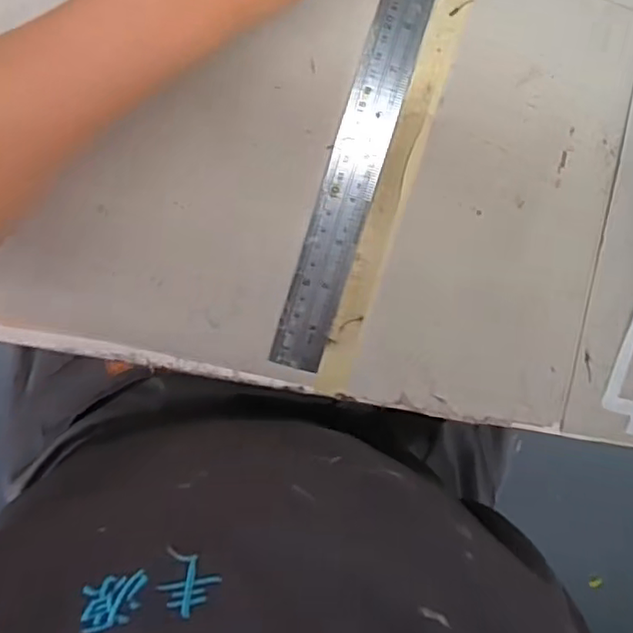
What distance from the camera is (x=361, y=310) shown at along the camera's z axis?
355 millimetres

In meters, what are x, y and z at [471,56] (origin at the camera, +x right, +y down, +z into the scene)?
(0.088, -0.147, 0.309)

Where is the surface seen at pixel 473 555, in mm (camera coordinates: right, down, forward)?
(72, 99, 282)

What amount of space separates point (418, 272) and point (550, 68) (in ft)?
0.463

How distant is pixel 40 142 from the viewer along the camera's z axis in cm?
27.2

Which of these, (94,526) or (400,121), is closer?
(94,526)

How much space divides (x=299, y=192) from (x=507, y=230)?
122 mm

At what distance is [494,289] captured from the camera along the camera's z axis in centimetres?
34.7

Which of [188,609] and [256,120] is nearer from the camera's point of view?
[188,609]

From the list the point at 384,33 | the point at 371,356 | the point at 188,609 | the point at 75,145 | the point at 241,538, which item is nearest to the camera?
the point at 188,609

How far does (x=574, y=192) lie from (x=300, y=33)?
0.181 m

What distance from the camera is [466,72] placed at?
0.313 m

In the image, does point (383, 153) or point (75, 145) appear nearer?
point (75, 145)

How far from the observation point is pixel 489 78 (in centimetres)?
31.2

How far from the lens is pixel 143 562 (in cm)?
22.9

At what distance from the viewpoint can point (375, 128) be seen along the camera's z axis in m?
0.325

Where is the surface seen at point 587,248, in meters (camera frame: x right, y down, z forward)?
(0.160, -0.040, 0.332)

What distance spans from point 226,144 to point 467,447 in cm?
28.8

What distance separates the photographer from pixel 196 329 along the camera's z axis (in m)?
0.364

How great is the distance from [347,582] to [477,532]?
0.268ft

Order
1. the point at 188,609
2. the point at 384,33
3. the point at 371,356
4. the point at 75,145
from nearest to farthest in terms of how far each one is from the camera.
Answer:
1. the point at 188,609
2. the point at 75,145
3. the point at 384,33
4. the point at 371,356

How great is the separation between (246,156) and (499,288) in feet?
0.538

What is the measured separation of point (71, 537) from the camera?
24.5 cm
